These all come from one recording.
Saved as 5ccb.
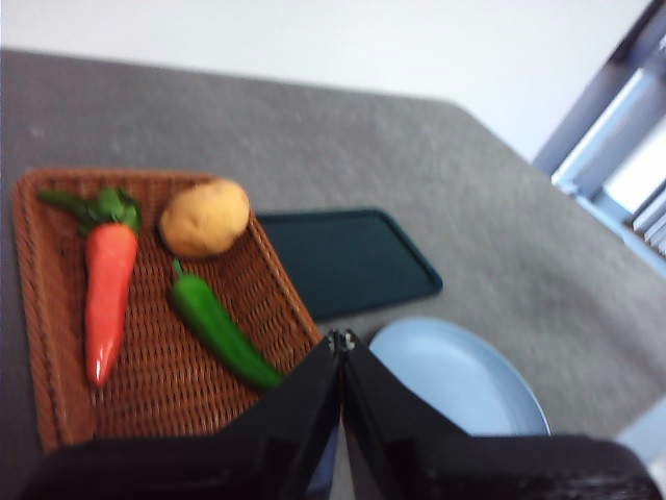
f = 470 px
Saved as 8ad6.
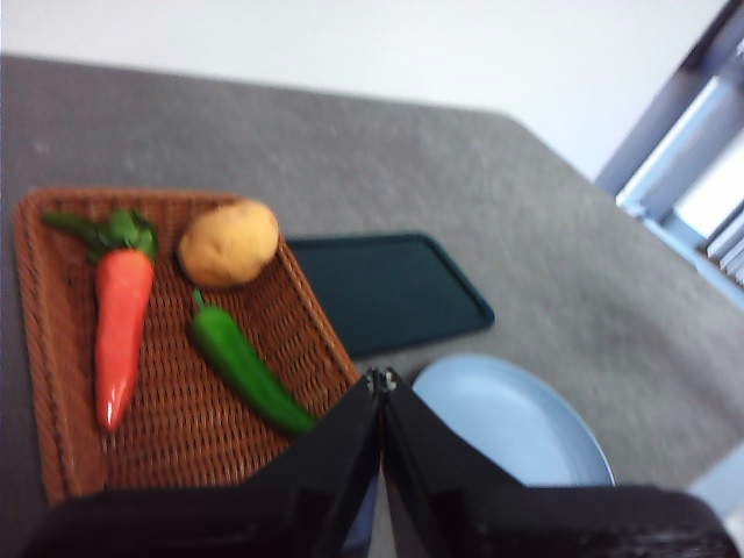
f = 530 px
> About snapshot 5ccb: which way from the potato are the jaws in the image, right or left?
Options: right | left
right
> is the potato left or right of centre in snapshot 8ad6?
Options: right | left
left
